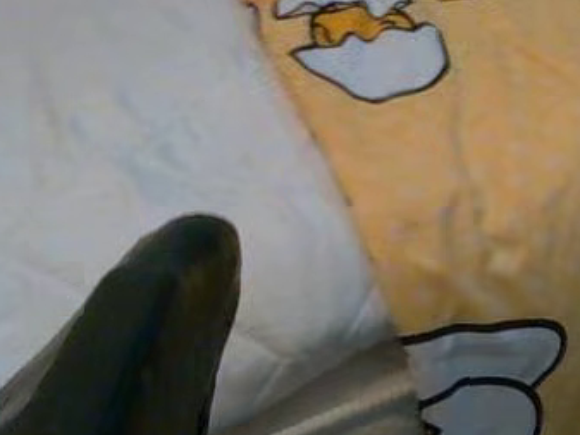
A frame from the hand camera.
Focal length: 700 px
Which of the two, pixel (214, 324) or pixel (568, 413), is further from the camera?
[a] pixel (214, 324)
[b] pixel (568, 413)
[b]
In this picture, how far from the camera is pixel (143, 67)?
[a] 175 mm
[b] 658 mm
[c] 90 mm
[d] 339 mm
[b]
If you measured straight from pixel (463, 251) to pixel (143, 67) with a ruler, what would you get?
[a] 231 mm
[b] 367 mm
[b]
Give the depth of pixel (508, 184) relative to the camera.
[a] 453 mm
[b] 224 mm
[a]
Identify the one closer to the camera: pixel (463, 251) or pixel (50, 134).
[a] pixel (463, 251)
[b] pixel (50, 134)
[a]
